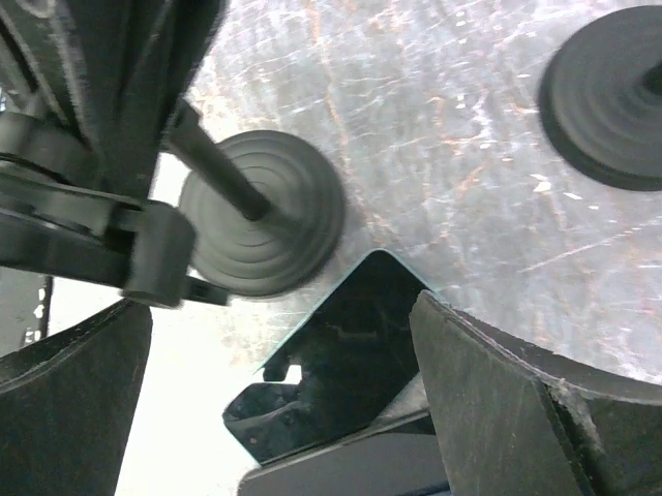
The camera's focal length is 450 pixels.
**Question:** Is the cradle at 16,222 leftwards compared to the claw?
**Answer:** Yes

